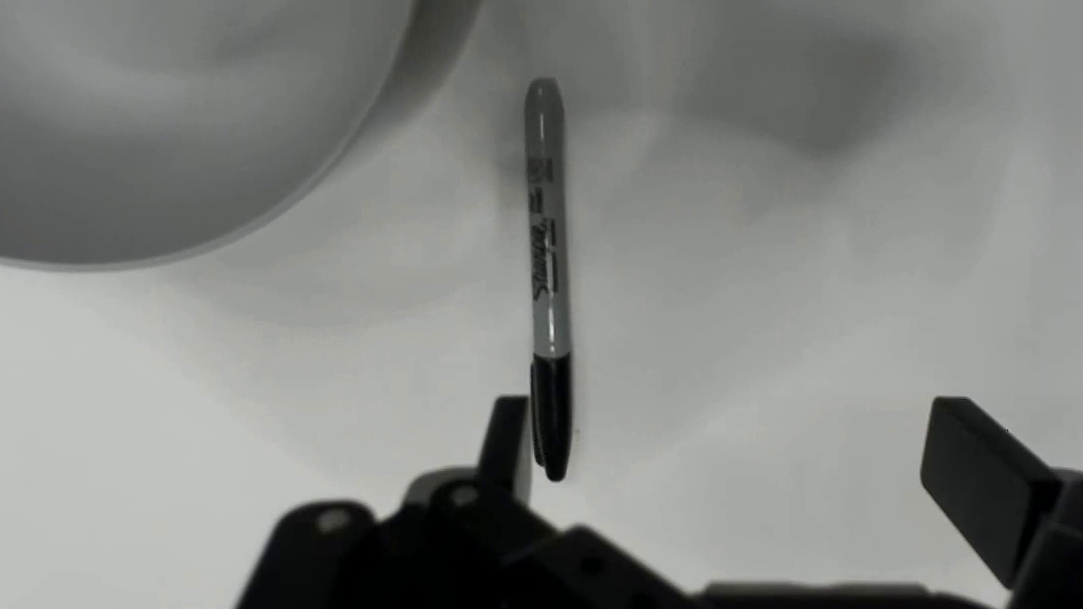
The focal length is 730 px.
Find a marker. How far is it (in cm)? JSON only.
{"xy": [548, 269], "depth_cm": 23.8}
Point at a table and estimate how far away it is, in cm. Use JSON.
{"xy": [141, 499], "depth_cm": 27.8}
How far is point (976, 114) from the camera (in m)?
0.23
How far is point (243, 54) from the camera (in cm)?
21.1
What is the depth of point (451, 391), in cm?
26.2
